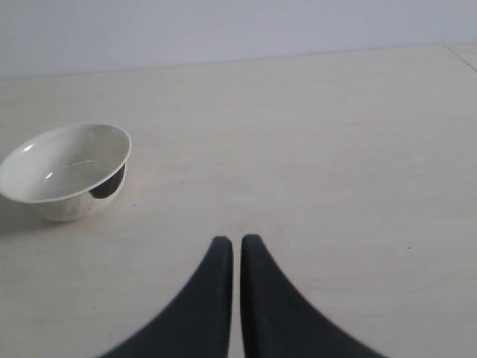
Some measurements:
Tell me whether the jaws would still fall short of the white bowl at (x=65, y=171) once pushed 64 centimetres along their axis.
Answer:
no
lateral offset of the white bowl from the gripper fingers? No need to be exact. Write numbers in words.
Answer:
left nineteen centimetres
